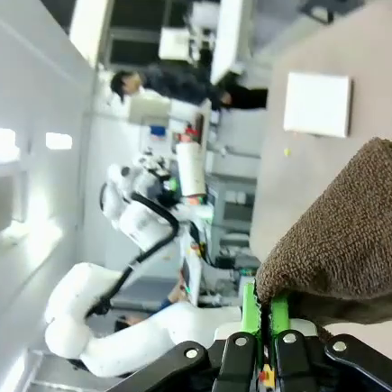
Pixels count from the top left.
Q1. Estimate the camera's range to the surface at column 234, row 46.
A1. 157cm

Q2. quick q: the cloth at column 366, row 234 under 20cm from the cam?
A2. Yes

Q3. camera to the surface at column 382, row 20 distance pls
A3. 41cm

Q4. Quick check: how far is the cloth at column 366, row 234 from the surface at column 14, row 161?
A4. 320cm

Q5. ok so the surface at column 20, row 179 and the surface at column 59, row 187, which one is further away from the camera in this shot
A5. The surface at column 59, row 187

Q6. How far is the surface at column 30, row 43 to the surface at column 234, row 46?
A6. 224cm

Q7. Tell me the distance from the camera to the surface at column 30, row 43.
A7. 268cm

